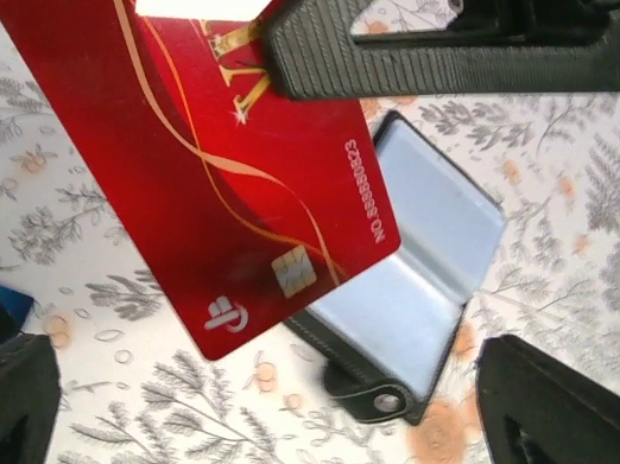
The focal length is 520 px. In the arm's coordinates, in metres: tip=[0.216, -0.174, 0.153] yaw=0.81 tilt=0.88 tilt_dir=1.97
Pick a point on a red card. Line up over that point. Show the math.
Red card: pixel (234, 170)
Going straight down, the gripper lands at: (122, 365)
Error right in the picture ~ -0.010 m (as if seen from straight overhead; perspective puts the point's pixel right of the landing spot)
Error up in the picture ~ 0.035 m
Picture right, in the arm's axes = (cos(yaw), sin(yaw)) = (cos(0.81), sin(0.81)) = (0.689, 0.724)
Picture up, in the arm's axes = (-sin(yaw), cos(yaw)) = (-0.724, 0.689)
Move = error right * picture right + error up * picture up = -0.010 * (0.689, 0.724) + 0.035 * (-0.724, 0.689) = (-0.032, 0.017) m
New position = tip + move = (0.216, -0.174) + (-0.032, 0.017) = (0.184, -0.157) m
Length of the move = sqrt((-0.032)**2 + 0.017**2) = 0.036 m
Lined up before moving (within 0.02 m)? 0.036 >= 0.02, so no
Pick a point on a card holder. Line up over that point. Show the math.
Card holder: pixel (381, 322)
Going straight down, the gripper lands at: (122, 365)
Error right in the picture ~ 0.134 m
Error up in the picture ~ 0.022 m
Picture right, in the arm's axes = (cos(yaw), sin(yaw)) = (cos(0.81), sin(0.81)) = (0.689, 0.724)
Picture up, in the arm's axes = (-sin(yaw), cos(yaw)) = (-0.724, 0.689)
Move = error right * picture right + error up * picture up = 0.134 * (0.689, 0.724) + 0.022 * (-0.724, 0.689) = (0.076, 0.112) m
New position = tip + move = (0.216, -0.174) + (0.076, 0.112) = (0.292, -0.062) m
Length of the move = sqrt(0.076**2 + 0.112**2) = 0.135 m
Lined up before moving (within 0.02 m)? 0.135 >= 0.02, so no
